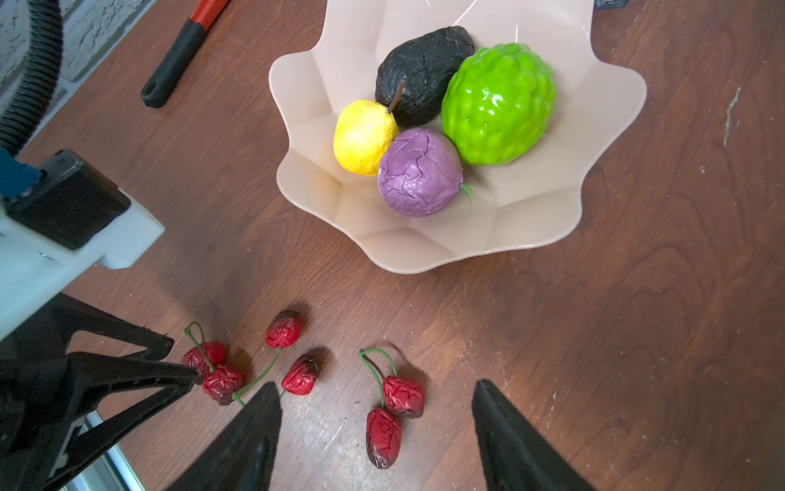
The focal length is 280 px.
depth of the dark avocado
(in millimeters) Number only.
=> 207
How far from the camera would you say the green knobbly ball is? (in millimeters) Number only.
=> 171
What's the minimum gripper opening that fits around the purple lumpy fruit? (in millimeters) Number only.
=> 58
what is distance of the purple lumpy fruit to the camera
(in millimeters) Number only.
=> 178
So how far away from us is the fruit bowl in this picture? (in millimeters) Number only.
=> 186
